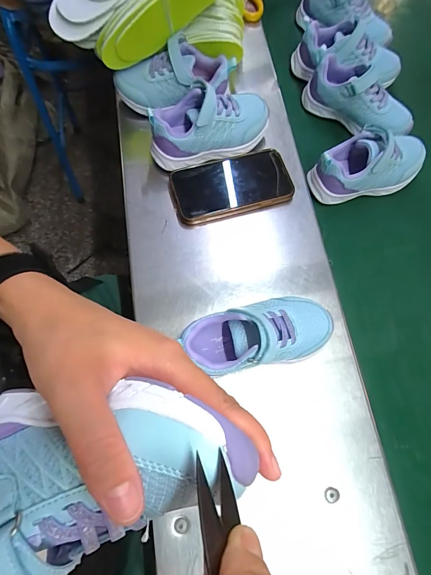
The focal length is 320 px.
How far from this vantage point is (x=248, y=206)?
16.37 inches

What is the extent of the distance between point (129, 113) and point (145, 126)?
0.086ft

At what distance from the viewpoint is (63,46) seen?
115.5 cm

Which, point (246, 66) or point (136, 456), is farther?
point (246, 66)

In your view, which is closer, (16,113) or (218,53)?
(218,53)

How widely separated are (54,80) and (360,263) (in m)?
1.61

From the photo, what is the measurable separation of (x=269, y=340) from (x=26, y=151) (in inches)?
49.22

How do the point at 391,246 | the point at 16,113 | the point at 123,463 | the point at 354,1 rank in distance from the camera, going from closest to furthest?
1. the point at 123,463
2. the point at 391,246
3. the point at 354,1
4. the point at 16,113

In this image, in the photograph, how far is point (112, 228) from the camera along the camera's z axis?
1.24 meters

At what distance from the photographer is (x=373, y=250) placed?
1.427 ft

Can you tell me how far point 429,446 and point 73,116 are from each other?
149.3 cm

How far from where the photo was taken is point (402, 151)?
0.44m

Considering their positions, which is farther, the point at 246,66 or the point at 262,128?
the point at 246,66

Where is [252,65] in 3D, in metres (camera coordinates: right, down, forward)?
(0.058, -0.354, 0.518)

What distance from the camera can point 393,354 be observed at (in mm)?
396

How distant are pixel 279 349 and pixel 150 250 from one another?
191 mm

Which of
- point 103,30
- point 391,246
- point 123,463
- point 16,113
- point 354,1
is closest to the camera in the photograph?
point 123,463

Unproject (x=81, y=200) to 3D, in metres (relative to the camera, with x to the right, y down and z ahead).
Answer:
(-0.509, -0.332, 1.230)

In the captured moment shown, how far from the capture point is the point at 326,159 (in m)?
0.40

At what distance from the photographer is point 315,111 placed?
501 mm

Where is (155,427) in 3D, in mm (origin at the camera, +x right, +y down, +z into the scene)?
(-25, 60, 138)

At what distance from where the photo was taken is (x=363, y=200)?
45.8 cm

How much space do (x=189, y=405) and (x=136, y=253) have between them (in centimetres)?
28.2
